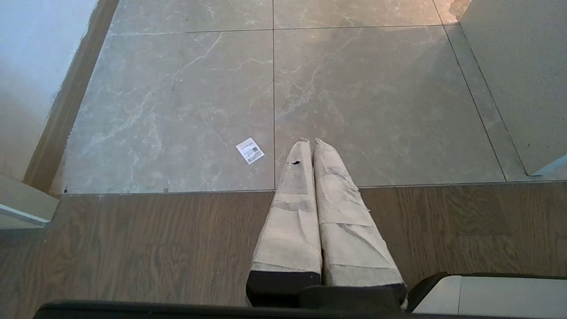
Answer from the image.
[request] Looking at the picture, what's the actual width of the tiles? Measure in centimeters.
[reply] 58.2
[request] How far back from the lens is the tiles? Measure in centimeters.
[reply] 86.6
